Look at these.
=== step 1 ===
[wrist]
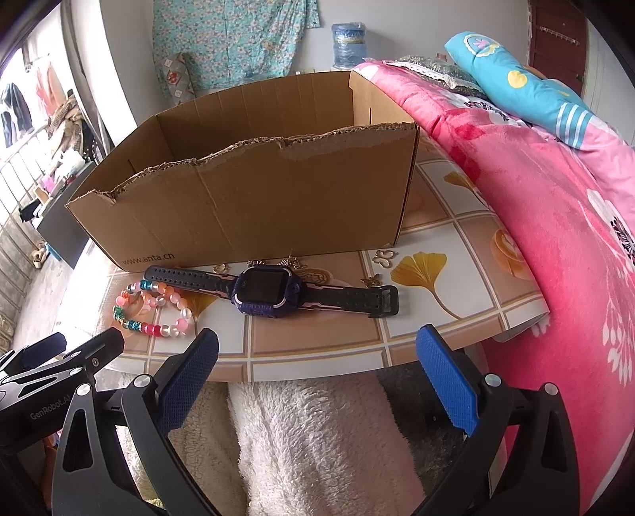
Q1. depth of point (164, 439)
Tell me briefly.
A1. Approximately 4.1cm.

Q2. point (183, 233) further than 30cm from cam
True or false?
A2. False.

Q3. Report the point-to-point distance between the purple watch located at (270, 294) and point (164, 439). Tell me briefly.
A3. Around 13.8cm, point to point.

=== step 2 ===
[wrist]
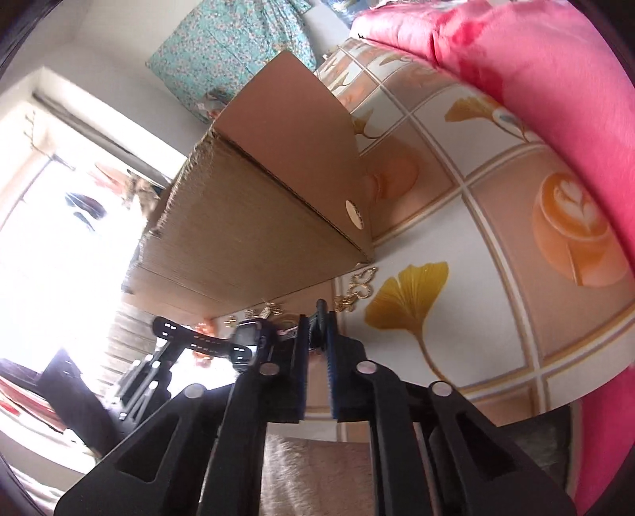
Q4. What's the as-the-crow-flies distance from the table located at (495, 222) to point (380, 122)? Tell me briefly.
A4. Estimated: 15.8cm.

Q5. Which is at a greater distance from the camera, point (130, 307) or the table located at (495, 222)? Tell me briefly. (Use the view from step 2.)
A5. Point (130, 307), by depth.

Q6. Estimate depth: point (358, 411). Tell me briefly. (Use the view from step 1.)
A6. 15.5cm.

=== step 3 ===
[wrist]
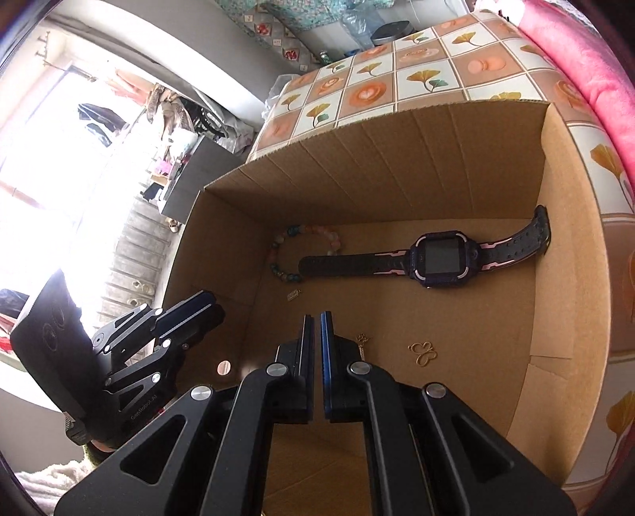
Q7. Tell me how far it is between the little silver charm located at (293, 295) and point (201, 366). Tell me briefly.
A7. My estimate is 13.5cm.

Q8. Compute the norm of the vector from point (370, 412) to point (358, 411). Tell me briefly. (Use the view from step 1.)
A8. 1.2cm

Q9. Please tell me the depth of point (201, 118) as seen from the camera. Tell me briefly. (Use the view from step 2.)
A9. About 170.8cm.

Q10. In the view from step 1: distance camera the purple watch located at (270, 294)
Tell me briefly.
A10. It's 17.8cm away.

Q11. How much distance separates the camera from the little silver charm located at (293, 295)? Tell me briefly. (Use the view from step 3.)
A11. Its depth is about 25.7cm.

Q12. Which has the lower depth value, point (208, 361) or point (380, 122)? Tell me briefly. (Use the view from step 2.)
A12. The nearer one is point (380, 122).

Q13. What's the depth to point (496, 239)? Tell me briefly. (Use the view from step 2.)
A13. Estimated at 8.8cm.

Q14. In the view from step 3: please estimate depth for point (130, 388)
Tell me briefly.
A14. Somewhere near 10.7cm.

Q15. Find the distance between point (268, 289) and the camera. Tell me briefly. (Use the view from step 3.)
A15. Approximately 28.3cm.

